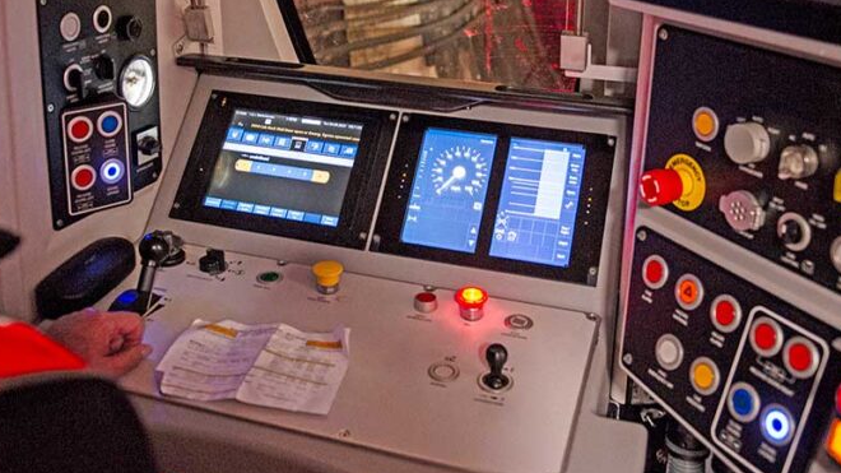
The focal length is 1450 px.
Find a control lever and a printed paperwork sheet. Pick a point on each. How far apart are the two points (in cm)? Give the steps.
Control lever: at (150, 264), depth ≈ 213.1 cm
Printed paperwork sheet: at (256, 365), depth ≈ 190.2 cm
Offset across the image ≈ 20.7 cm
Depth offset = 213.1 - 190.2 = 22.9 cm
Straight-line distance = √(offset across the image² + depth offset²) = √(20.7² + 22.9²) = 30.9 cm
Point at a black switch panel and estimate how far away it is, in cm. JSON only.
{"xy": [784, 157], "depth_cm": 163.0}
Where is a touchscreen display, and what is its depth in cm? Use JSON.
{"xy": [284, 167], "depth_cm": 221.1}
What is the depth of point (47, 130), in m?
1.99
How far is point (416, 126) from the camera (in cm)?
217.2
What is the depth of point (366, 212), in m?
2.15
